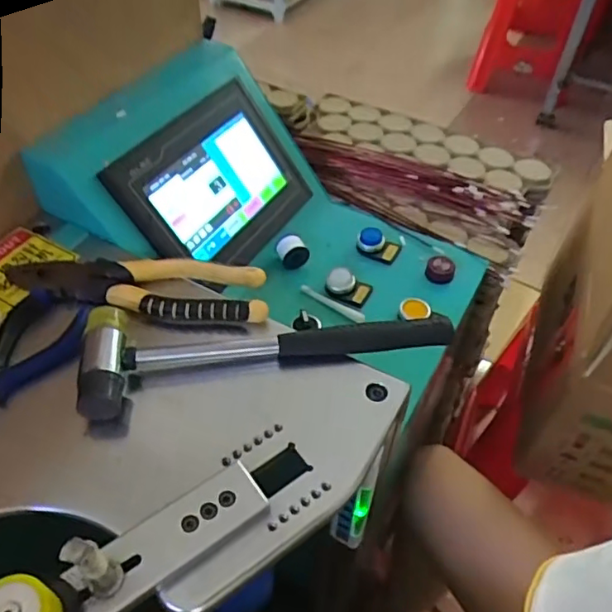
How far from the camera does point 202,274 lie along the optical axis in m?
0.453

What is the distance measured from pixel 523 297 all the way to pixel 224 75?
963mm

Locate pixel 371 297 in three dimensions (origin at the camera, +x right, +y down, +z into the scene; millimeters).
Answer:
(66, -9, 575)

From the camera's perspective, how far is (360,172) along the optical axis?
28.66 inches

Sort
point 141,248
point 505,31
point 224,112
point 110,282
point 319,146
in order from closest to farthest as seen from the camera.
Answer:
point 110,282 → point 141,248 → point 224,112 → point 319,146 → point 505,31

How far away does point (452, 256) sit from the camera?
0.610 metres

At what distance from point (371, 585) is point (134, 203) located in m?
0.750

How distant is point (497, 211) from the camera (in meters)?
0.694

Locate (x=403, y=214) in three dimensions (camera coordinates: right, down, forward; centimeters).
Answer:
(11.4, -10.7, 67.0)

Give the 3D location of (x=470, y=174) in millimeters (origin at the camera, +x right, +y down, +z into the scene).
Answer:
(214, -171, 744)

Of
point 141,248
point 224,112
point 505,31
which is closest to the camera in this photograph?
point 141,248

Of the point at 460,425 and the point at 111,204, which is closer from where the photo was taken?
the point at 111,204

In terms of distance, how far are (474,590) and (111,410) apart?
45.4 cm

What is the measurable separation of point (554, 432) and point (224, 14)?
2.440 metres

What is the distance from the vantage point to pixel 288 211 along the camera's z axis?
616 millimetres

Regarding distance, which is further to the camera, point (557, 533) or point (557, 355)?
point (557, 533)

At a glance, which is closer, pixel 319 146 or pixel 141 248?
pixel 141 248

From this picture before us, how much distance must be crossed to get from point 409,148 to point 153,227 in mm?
417

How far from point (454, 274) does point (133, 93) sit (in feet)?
1.185

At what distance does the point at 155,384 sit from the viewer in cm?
41.2

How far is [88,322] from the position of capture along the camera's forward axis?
40.3 cm

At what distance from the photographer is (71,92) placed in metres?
0.555

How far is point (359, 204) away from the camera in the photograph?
695 mm
